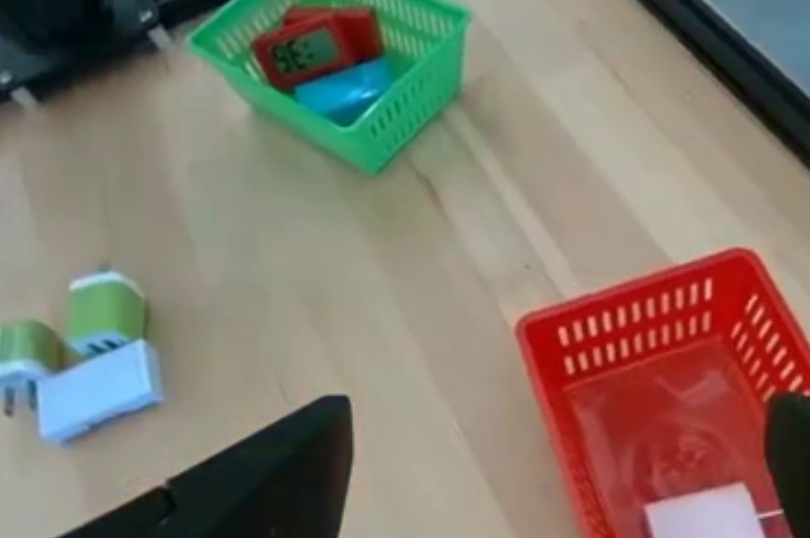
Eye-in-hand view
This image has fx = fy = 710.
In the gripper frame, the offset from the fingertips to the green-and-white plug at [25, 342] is 11 inches to the left, 4 inches down and 10 inches forward.
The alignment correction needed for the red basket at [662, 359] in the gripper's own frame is 3 inches to the right and 4 inches down.
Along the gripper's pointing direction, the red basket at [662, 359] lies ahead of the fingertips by 9 inches.
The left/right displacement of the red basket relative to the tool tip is 3 inches to the right.
